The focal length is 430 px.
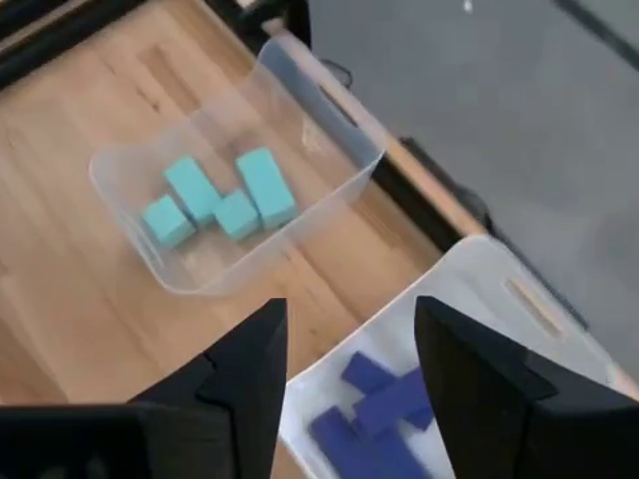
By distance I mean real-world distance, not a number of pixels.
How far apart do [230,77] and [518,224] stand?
1.085 meters

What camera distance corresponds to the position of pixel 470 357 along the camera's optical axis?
75 millimetres

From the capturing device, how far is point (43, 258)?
0.374 metres

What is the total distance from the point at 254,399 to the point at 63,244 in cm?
37.6

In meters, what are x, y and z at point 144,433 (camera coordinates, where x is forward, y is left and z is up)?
(0.036, 0.015, -0.016)

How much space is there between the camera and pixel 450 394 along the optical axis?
84 millimetres

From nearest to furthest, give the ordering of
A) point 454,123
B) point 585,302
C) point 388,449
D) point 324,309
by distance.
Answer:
point 388,449 < point 324,309 < point 585,302 < point 454,123

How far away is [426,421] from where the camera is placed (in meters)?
0.329

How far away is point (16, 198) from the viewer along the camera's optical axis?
38.9 centimetres

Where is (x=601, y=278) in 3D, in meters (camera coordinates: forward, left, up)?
(1.228, -0.805, -0.112)

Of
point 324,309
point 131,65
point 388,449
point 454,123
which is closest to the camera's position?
point 388,449

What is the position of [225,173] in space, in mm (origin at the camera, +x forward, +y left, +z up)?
(399, 87, 61)

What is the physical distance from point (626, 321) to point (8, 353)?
55.22 inches

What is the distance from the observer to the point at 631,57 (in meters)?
1.453

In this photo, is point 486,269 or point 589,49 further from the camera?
point 589,49

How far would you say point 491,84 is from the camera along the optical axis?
1.405 metres

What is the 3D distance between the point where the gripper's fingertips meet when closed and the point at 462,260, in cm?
25.4

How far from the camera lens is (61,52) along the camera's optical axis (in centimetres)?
43.2

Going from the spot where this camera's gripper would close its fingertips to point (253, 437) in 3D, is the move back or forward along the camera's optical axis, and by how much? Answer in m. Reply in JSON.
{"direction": "back", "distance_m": 0.038}

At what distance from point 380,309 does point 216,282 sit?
0.453ft

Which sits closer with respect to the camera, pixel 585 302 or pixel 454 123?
pixel 585 302

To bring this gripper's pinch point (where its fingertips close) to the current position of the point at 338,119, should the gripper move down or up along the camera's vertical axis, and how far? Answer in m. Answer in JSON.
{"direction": "up", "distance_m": 0.131}

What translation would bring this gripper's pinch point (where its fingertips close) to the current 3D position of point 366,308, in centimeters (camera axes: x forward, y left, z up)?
(25.7, -3.1, -3.9)

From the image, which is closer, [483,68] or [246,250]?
[246,250]

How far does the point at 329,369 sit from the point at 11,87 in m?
0.413

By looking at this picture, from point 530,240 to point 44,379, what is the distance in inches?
48.96

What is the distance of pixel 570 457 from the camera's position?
5.1cm
